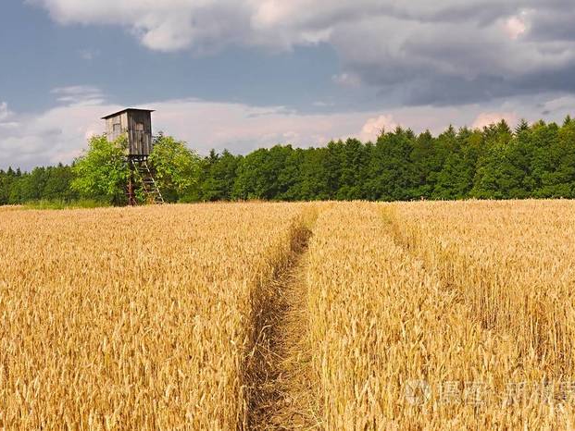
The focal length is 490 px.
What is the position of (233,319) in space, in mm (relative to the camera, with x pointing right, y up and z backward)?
(-515, -998, -4677)

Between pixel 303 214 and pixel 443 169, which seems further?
pixel 443 169

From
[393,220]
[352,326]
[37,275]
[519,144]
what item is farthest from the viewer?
[519,144]

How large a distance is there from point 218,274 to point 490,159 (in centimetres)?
5384

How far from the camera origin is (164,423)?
2.92 meters

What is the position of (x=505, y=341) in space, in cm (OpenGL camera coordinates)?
(204, -119, -460)

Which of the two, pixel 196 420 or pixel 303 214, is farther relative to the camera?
pixel 303 214

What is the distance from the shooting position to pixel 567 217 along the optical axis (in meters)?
15.6

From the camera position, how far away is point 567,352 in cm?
518

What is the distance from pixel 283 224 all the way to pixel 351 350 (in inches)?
439

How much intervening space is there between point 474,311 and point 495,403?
4.60 meters

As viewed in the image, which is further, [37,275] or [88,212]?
[88,212]

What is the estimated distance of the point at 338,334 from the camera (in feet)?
14.3

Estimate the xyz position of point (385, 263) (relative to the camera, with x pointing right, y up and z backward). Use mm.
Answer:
(1474, -717, -7351)

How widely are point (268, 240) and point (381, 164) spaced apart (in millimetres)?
52996

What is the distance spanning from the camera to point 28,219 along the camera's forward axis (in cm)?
2216

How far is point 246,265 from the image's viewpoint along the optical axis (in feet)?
24.6

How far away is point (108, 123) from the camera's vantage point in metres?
46.6

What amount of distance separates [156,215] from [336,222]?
10952mm

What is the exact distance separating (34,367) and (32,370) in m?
0.04

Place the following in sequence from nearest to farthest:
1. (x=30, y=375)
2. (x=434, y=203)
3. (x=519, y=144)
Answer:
(x=30, y=375), (x=434, y=203), (x=519, y=144)

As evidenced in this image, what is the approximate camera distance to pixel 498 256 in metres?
7.85

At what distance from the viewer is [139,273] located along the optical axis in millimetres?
7376
